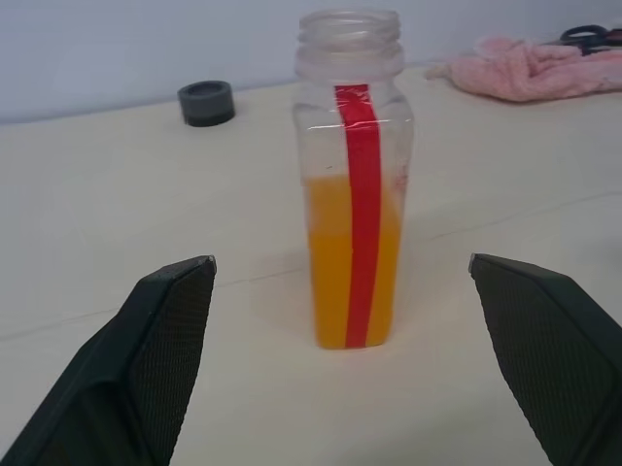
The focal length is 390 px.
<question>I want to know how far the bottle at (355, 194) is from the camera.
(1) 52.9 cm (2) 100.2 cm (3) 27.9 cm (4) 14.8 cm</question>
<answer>4</answer>
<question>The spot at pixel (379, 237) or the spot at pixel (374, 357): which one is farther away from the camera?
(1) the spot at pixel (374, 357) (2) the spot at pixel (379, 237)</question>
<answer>1</answer>
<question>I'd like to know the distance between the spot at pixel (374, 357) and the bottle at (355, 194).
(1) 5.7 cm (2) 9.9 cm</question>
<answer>2</answer>
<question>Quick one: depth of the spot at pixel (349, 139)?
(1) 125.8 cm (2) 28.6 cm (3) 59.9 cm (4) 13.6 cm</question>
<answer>4</answer>
